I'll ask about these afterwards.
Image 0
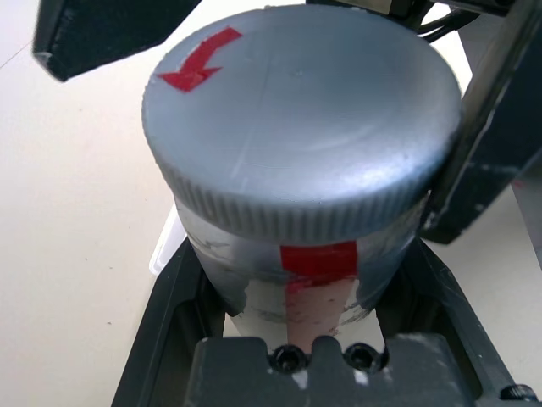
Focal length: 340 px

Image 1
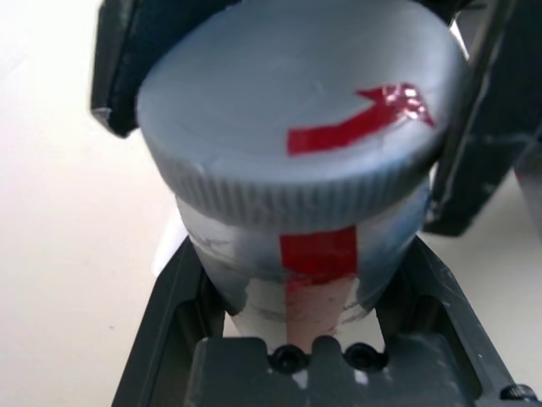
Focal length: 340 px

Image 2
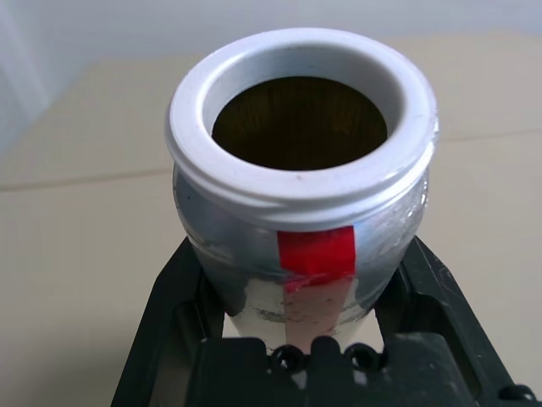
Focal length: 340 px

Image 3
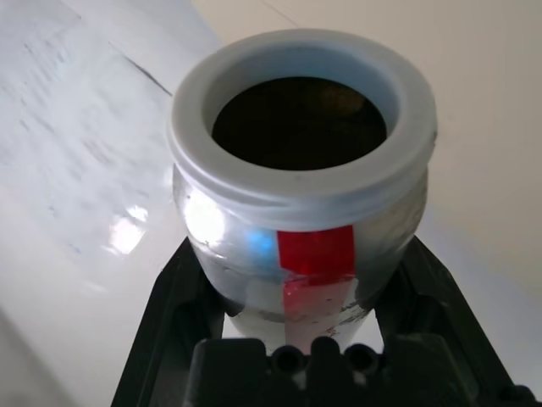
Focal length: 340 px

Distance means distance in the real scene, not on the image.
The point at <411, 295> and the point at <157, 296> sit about 62 mm from each other.
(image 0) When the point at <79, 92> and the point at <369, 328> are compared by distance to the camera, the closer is the point at <369, 328>.
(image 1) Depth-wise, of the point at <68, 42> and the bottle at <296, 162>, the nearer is the bottle at <296, 162>.
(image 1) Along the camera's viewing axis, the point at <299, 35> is 66 mm out.
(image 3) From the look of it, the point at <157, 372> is 66 mm from the camera.
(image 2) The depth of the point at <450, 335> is 71 mm.
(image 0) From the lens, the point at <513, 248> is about 259 mm away.
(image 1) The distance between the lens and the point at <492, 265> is 253 mm.
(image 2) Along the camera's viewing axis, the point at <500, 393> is 60 mm out.
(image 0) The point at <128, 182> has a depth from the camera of 307 mm.
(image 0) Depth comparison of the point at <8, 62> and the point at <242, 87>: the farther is the point at <8, 62>.
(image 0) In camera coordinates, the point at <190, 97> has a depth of 60 mm.
